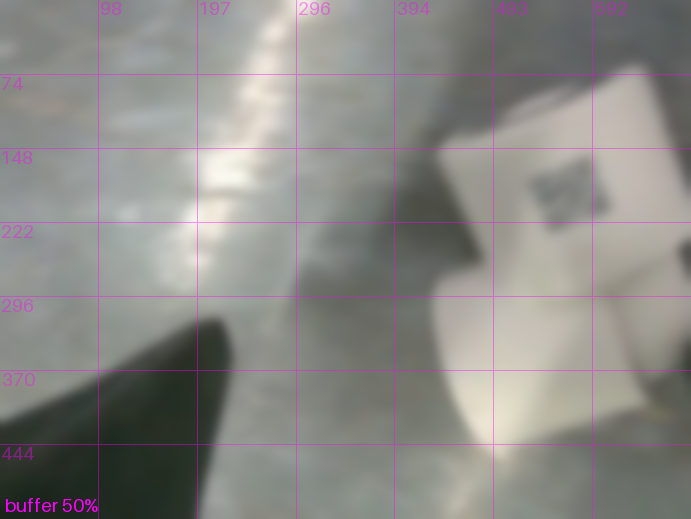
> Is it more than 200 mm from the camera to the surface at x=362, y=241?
no
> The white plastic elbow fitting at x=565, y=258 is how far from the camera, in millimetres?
124
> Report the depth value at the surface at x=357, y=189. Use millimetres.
167
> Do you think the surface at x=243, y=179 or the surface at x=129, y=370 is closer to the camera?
surface at x=129, y=370
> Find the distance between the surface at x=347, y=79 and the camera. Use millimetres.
161
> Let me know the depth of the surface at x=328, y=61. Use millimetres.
161
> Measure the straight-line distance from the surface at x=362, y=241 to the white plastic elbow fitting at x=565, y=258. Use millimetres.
55
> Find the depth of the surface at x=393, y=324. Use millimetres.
173
